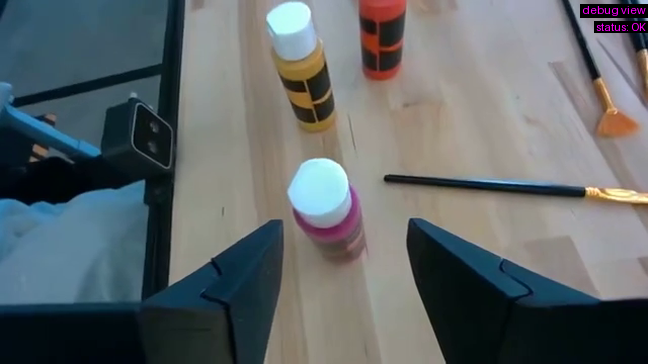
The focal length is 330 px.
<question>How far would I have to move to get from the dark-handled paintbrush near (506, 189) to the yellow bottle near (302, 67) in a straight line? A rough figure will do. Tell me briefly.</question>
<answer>Looks like 16 centimetres.</answer>
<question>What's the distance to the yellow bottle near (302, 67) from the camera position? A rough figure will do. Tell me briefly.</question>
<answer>20 centimetres, roughly.</answer>
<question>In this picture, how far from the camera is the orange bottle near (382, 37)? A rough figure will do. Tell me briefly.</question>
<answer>24 centimetres or so.</answer>
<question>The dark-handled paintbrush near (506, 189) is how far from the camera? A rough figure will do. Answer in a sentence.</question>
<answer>It's about 22 centimetres away.</answer>
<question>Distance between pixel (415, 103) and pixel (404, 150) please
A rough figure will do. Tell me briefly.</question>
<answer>~4 centimetres</answer>
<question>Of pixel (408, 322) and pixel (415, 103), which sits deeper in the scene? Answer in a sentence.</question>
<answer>Pixel (415, 103) is farther.</answer>
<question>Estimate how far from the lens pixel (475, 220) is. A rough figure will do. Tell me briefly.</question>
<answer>22 centimetres from the camera.</answer>
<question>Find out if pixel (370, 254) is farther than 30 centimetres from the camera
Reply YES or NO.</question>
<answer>NO.</answer>
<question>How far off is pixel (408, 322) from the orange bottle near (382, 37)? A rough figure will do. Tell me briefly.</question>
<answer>~19 centimetres</answer>
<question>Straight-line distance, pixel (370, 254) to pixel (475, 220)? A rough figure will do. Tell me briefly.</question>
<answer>Looks like 7 centimetres.</answer>
